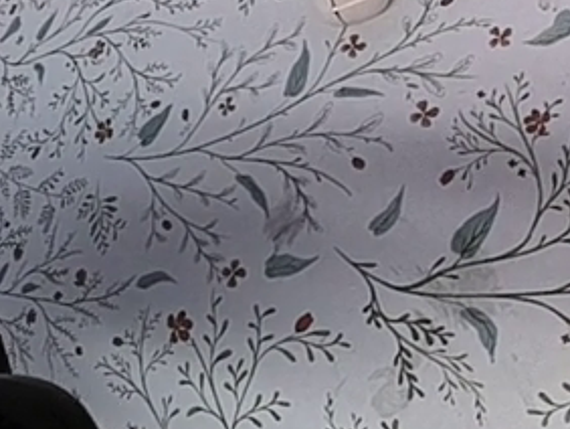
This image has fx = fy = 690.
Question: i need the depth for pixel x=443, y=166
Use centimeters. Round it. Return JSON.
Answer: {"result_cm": 32}

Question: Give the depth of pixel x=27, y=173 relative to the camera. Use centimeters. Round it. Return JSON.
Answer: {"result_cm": 51}

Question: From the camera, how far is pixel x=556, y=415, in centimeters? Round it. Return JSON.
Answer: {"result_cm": 26}

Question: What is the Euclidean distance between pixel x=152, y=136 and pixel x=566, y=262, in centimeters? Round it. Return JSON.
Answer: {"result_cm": 27}

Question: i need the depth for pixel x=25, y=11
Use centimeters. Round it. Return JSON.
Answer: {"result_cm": 59}

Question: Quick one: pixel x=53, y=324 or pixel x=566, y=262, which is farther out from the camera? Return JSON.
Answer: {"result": "pixel x=53, y=324"}

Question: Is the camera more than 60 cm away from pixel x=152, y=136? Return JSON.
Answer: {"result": false}

